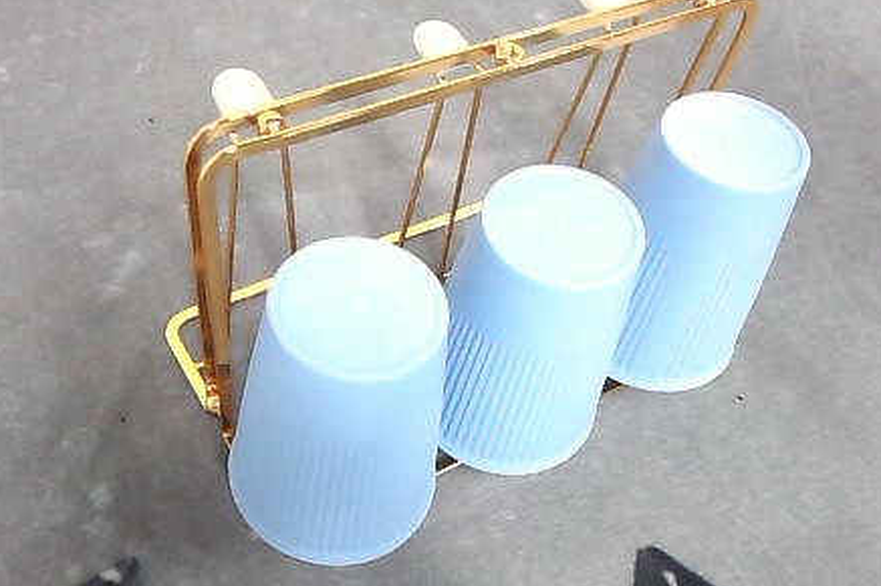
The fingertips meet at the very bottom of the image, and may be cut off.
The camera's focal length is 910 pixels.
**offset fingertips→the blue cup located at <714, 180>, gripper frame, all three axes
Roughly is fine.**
0.11 m right, 0.02 m up and 0.23 m forward to get there.

